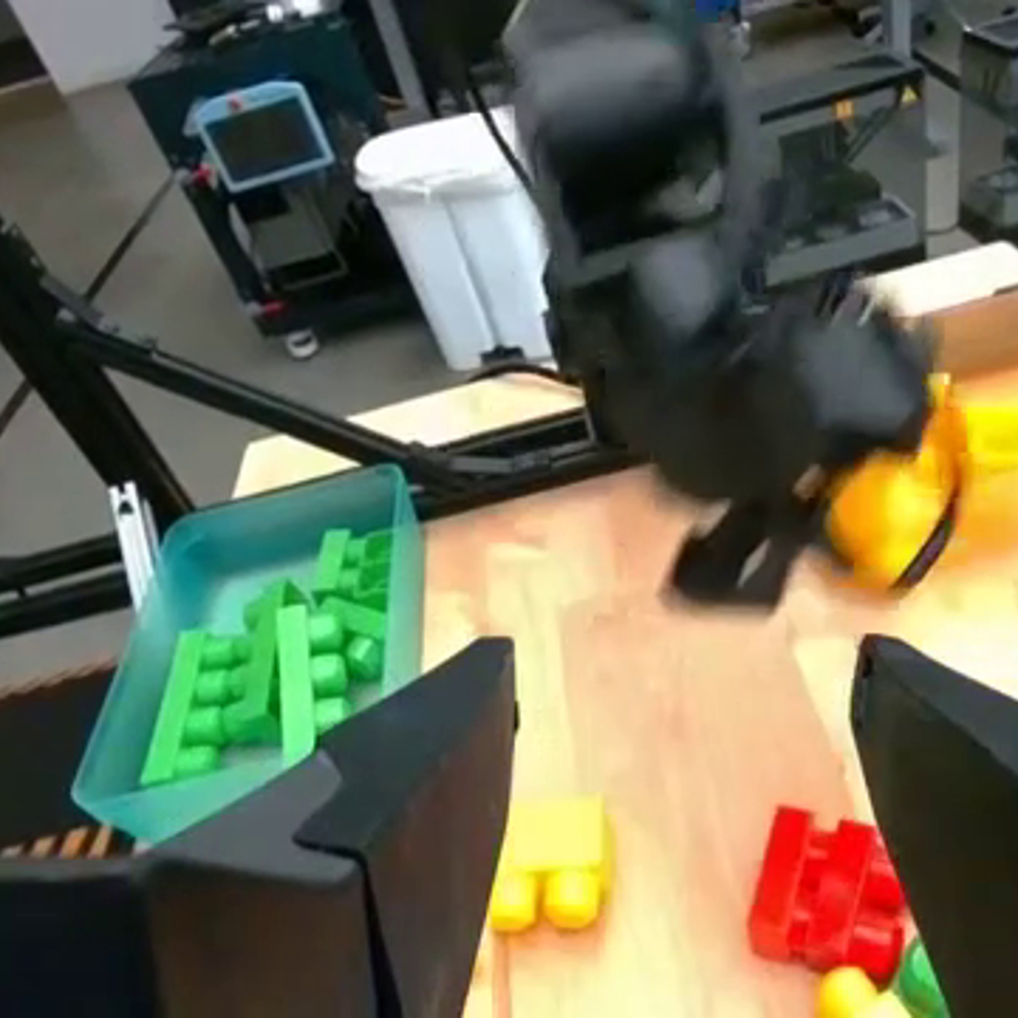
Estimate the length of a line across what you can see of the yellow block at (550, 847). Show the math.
Physical size ≈ 5.7 cm
Edge pixels: (550, 801), (550, 920)
Size in pixels = 920 − 801 = 119 px
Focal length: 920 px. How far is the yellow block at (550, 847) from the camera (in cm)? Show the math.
Depth = focal length × physical size / size in pixels = 920 × 5.7 / 119 = 44.1 cm
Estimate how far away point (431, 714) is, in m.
0.081
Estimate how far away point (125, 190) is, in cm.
411.5
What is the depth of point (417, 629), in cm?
62.6
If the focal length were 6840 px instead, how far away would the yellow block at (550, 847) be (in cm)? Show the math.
Depth = focal length × physical size / size in pixels = 6840 × 5.7 / 119 = 327.6 cm
